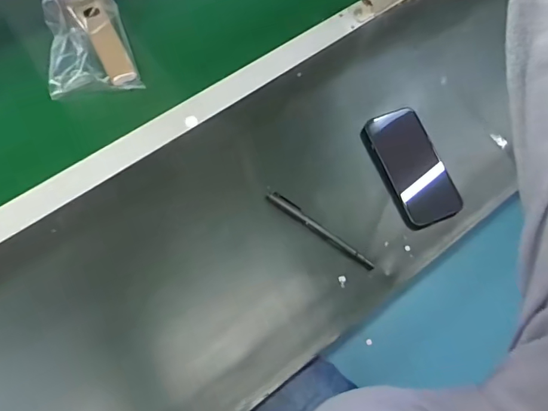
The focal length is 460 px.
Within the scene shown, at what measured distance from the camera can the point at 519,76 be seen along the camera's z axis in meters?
0.212

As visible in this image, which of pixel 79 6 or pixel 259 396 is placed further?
pixel 79 6

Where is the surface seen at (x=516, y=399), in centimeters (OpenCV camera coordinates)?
(11.4, 9.2, 21.5)

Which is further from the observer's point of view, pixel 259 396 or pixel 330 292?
pixel 330 292

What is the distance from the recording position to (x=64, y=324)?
23.56 inches

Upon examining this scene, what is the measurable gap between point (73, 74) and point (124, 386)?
0.405 metres

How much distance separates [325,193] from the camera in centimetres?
56.3

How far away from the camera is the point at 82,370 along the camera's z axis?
1.998ft

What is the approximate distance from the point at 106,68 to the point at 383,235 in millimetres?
402

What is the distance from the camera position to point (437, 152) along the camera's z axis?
1.890ft

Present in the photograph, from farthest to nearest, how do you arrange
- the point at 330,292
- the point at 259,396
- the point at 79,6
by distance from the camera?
the point at 79,6 > the point at 330,292 > the point at 259,396

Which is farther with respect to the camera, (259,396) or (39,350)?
(39,350)

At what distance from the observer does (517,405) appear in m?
0.212

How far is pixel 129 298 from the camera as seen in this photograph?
2.000 feet

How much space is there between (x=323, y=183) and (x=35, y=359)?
42.1cm

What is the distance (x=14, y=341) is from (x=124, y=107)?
367 mm

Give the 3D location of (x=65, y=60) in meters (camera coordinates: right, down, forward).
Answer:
(-0.255, -0.178, 0.576)

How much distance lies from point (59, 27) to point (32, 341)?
1.272 ft

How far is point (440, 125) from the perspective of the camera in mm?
569

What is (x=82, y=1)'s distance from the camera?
579mm

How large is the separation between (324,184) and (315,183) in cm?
1.1

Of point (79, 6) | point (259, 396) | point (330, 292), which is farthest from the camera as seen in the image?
point (79, 6)

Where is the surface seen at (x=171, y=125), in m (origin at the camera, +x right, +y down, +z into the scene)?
(-0.127, -0.100, 0.579)
